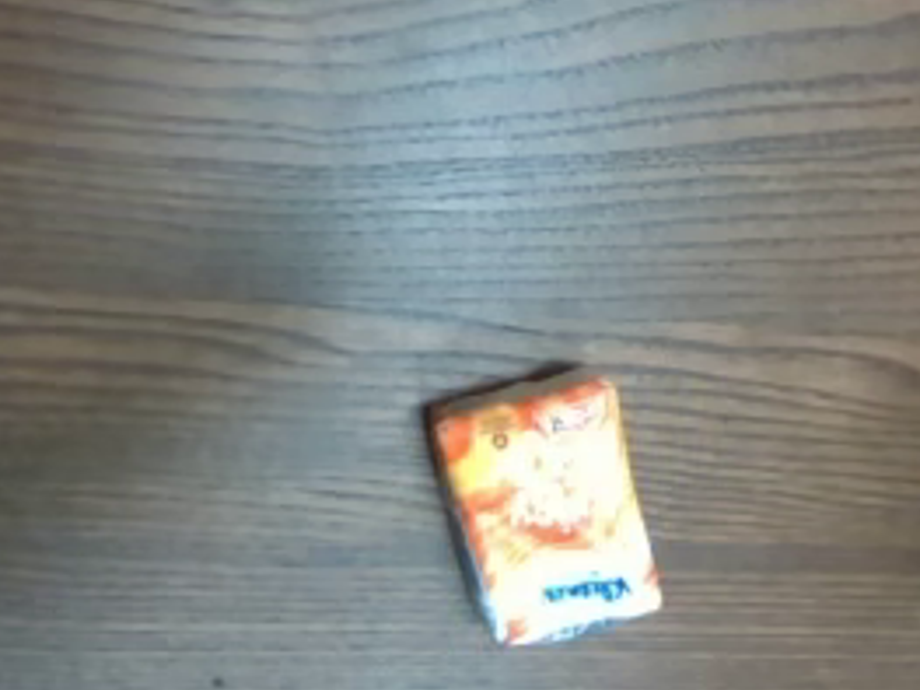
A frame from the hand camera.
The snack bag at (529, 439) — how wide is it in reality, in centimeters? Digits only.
5.1
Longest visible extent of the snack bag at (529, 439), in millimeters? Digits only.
78
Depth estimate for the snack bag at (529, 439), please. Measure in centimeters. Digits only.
32.5
